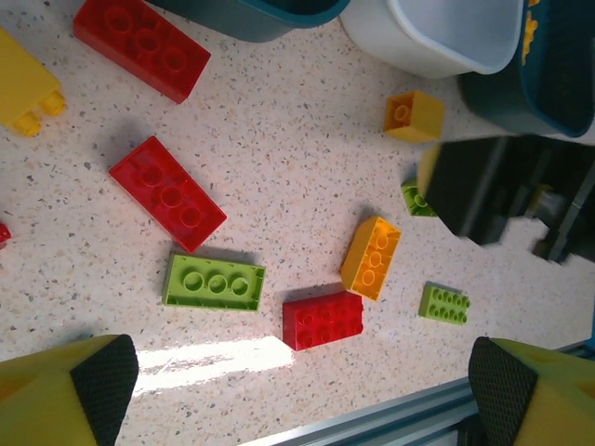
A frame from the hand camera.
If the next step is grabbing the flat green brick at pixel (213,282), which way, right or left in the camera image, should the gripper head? left
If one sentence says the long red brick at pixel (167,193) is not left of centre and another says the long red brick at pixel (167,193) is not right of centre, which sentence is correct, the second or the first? the second
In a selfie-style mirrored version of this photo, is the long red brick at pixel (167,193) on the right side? yes
